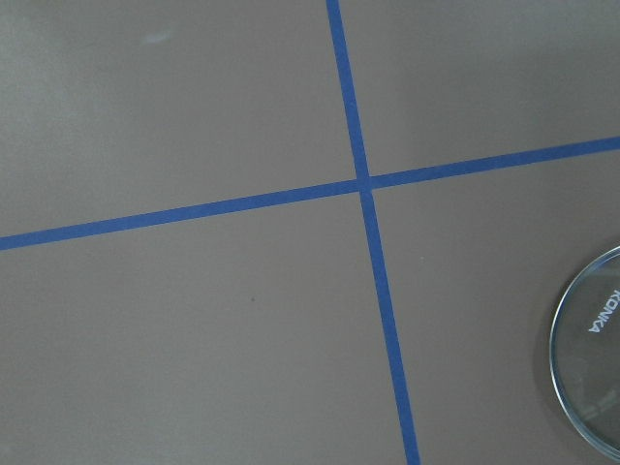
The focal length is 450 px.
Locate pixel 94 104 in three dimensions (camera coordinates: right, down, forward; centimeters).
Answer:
(-17.2, -10.4, 35.8)

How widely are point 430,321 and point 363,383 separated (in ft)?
0.23

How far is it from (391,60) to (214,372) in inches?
11.08

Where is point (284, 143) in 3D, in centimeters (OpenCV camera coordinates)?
(-2.0, -7.2, 35.5)

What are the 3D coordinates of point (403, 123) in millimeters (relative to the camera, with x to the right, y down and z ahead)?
(74, -87, 354)

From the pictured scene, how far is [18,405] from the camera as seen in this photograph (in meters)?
0.35

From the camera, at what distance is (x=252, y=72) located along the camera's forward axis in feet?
1.17

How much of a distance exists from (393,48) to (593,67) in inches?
6.26

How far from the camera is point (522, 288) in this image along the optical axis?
34.7 centimetres

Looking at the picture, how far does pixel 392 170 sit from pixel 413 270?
0.263 ft

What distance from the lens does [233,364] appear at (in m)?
0.35

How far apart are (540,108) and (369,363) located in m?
0.24

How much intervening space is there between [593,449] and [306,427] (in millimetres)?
220

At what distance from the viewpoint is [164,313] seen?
35.0 centimetres

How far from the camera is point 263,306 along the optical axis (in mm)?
349

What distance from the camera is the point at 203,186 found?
35.4 cm

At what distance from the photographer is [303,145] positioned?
0.35 m

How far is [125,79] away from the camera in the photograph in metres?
0.36
